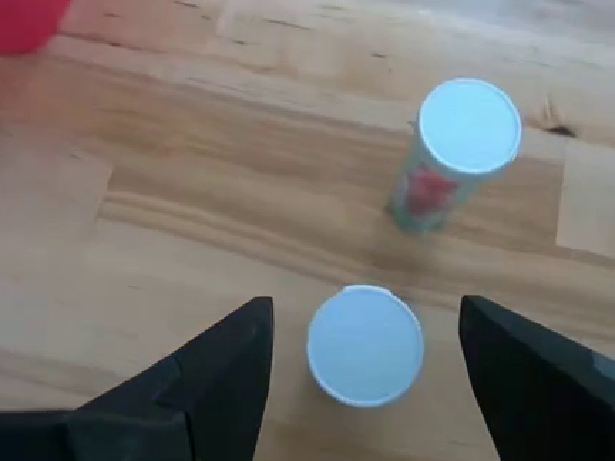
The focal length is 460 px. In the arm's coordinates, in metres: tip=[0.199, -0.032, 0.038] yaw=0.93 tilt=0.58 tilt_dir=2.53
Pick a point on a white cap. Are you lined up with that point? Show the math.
White cap: at (366, 343)
Spot straight below the gripper: (375, 313)
Offset right in the picture ≈ -0.003 m
Offset up in the picture ≈ -0.006 m
Picture right, in the arm's axes = (cos(yaw), sin(yaw)) = (cos(0.93), sin(0.93)) = (0.598, 0.802)
Picture up, in the arm's axes = (-sin(yaw), cos(yaw)) = (-0.802, 0.598)
Move = offset right · picture right + offset up · picture up = -0.003 · (0.598, 0.802) + (-0.006) · (-0.802, 0.598) = (0.003, -0.006) m
Goal = tip + move = (0.199, -0.032) + (0.003, -0.006) = (0.202, -0.038) m
Length of the move = √(0.003² + (-0.006)²) = 0.007 m
Lined up (within 0.02 m)? 0.007 < 0.02, so yes
